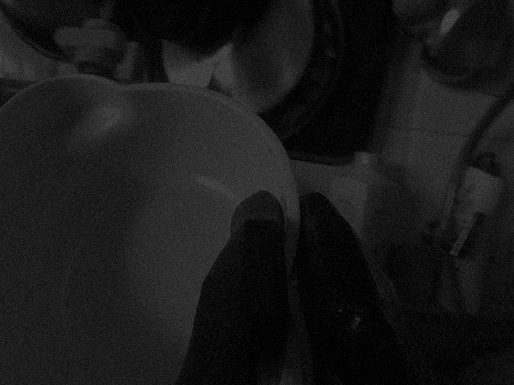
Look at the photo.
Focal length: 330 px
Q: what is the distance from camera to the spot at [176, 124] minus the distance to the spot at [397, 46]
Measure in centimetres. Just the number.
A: -37.2
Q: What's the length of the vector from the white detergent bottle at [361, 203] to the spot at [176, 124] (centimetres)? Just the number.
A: 35.1
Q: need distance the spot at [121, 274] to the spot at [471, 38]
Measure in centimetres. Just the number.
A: 52.2
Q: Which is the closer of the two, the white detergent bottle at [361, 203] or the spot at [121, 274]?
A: spot at [121, 274]
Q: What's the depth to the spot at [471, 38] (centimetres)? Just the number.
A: 44.1
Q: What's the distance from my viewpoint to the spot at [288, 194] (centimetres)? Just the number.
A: 8.7
